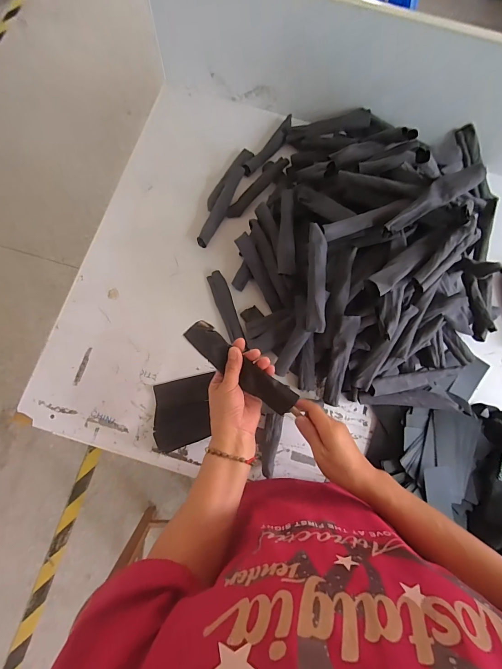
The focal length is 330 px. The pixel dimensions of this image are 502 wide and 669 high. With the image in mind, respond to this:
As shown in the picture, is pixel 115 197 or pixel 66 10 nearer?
pixel 115 197

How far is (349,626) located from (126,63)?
249.4 centimetres

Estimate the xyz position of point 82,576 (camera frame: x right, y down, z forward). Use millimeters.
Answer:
(-647, 928, 1220)

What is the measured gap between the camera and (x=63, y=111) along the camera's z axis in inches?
70.96

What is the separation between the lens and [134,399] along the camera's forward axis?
653 millimetres

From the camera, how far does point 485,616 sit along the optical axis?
23.8 cm

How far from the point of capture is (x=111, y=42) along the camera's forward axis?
1885mm

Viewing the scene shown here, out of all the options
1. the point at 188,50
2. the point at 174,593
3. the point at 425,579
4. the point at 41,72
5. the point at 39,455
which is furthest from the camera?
the point at 41,72

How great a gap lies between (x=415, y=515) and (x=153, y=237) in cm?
70.2

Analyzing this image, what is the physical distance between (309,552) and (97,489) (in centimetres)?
131.3

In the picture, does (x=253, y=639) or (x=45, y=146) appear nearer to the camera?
(x=253, y=639)

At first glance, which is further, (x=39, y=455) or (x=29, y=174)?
(x=29, y=174)

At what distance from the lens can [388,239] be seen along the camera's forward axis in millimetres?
553

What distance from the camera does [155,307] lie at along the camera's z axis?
69.6 centimetres

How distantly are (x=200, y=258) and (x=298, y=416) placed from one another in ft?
1.43

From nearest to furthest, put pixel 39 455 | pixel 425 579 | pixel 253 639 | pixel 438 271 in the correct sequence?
pixel 253 639 → pixel 425 579 → pixel 438 271 → pixel 39 455

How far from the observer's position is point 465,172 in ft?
1.77

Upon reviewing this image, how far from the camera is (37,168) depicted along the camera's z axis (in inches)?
66.30

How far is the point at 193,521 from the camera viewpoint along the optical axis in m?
0.37

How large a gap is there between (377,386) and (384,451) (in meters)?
0.13

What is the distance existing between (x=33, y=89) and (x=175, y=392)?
2137 mm

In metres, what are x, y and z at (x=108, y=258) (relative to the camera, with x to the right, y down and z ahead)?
(-0.314, -0.165, 0.721)

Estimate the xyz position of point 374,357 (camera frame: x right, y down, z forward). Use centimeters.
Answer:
(22.4, 4.4, 59.3)
